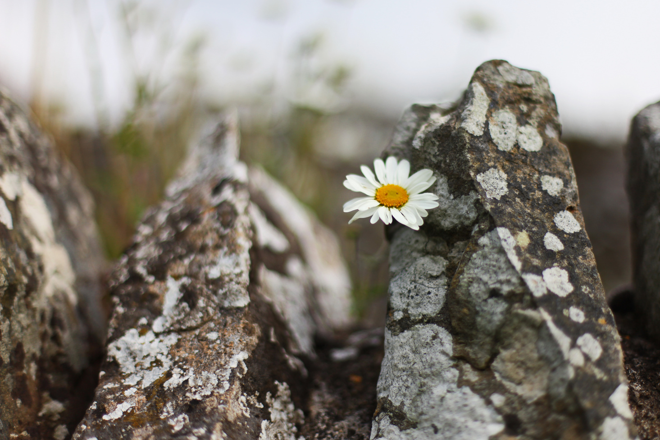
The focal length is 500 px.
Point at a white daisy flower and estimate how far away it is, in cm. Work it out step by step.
Location: (392, 193)
Opposite edges: (344, 186), (438, 197)
Span in the image = √((438 − 344)² + (197 − 186)²) = 95 px
Physical span ≈ 4.1 cm
Distance = focal length × physical span / span in the image = 500 × 4.1 / 95 = 21.6 cm
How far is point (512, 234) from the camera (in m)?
0.20
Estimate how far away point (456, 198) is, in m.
0.22
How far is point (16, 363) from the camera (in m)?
0.21
